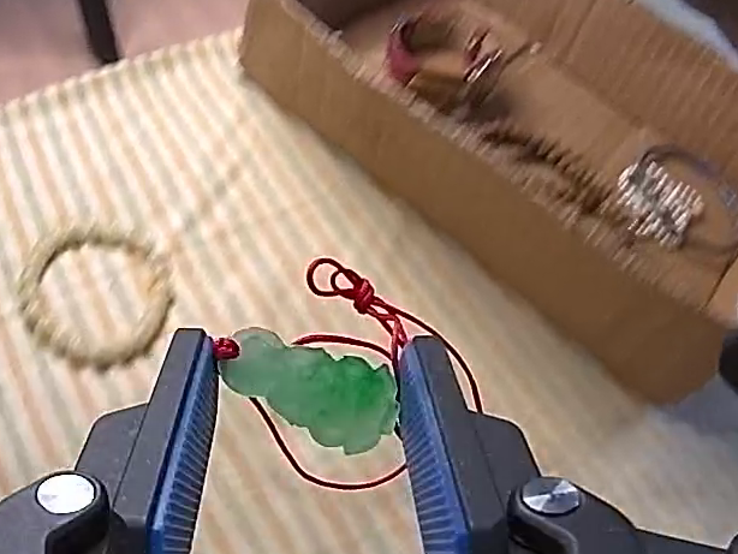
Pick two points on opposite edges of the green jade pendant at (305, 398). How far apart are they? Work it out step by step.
True size: about 1.4 cm
Edge pixels: (296, 427), (321, 349)
Size in pixels = sqrt((321 - 296)^2 + (427 - 349)^2) = 82 px
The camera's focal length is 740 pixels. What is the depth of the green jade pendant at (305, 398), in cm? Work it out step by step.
Distance = focal length * true size / size in pixels = 740 * 1.4 / 82 = 12.6 cm
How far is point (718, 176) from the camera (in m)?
0.362
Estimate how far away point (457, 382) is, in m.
0.105
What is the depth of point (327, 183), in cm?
31.9
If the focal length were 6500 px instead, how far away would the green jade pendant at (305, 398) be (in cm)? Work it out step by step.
Distance = focal length * true size / size in pixels = 6500 * 1.4 / 82 = 111.0 cm
